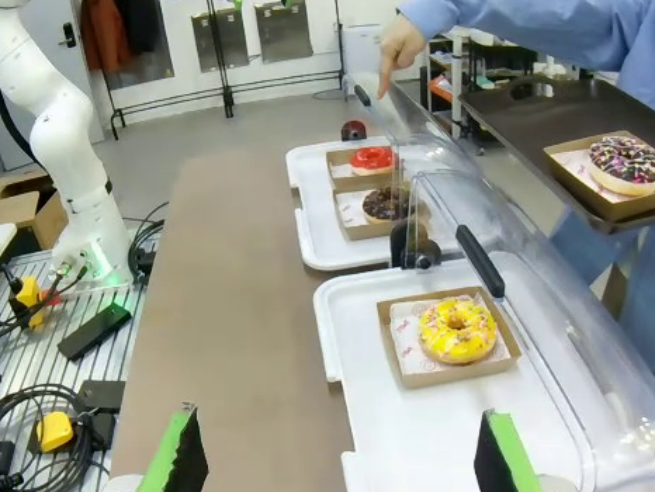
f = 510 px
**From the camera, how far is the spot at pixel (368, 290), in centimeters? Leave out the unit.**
68.3

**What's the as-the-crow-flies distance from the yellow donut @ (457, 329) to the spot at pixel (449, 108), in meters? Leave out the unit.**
3.250

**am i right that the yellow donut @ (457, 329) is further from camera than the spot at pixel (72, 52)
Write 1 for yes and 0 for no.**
0

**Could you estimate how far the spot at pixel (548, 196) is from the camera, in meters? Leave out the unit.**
2.566

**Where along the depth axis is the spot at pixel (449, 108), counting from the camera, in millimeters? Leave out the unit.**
3561

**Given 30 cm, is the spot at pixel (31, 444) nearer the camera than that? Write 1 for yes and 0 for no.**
0

